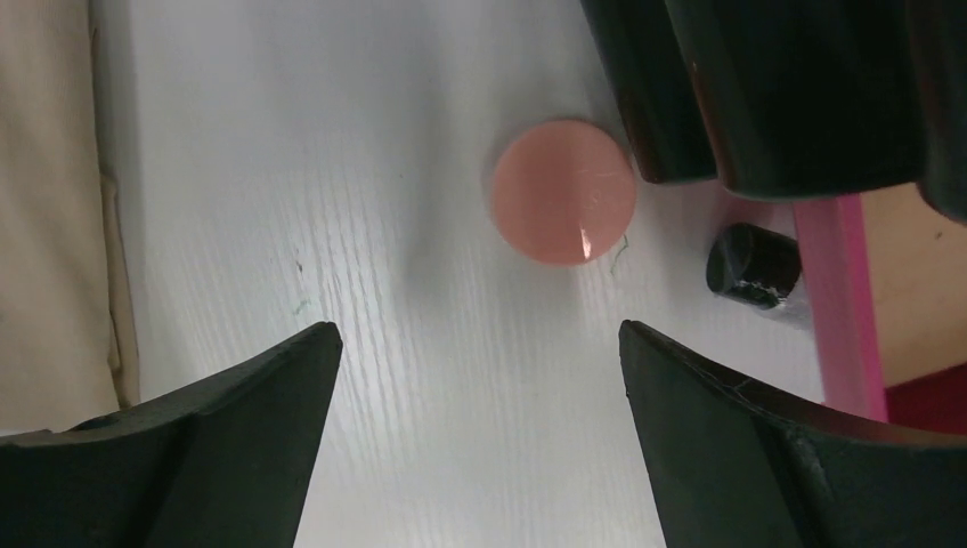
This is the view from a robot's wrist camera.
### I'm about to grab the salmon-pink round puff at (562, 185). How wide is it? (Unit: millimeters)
about 54mm

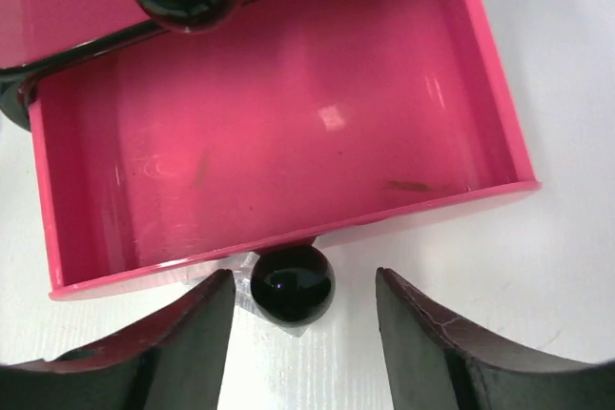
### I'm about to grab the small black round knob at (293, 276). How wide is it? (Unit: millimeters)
about 29mm

